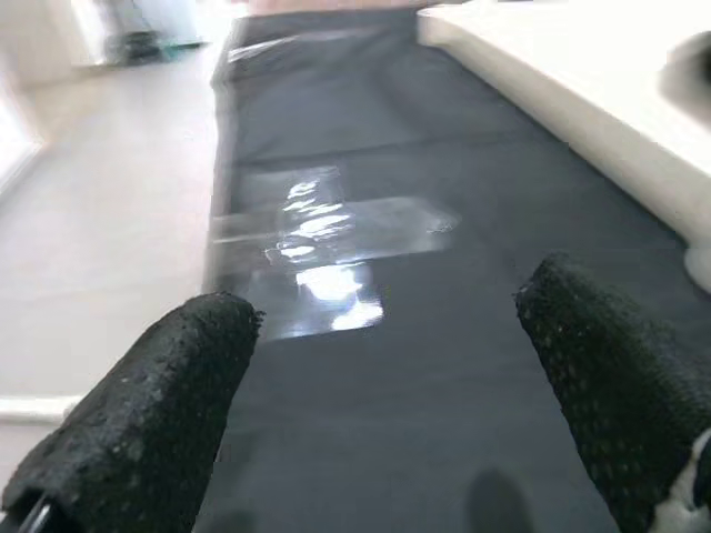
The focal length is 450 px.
- How much farther from the camera is the surface at x=606, y=136 than the surface at x=416, y=363?
[A] 54 millimeters [B] 118 millimeters
- B
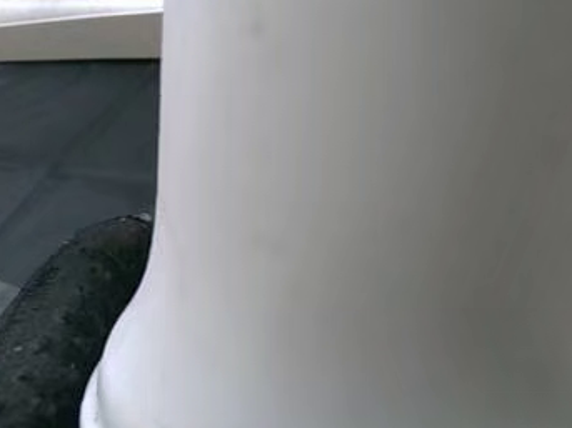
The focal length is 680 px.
- How much farther from the camera is the surface at x=90, y=180 than the surface at x=452, y=150?
[A] 685 millimeters [B] 65 millimeters [C] 142 millimeters [D] 312 millimeters
- D
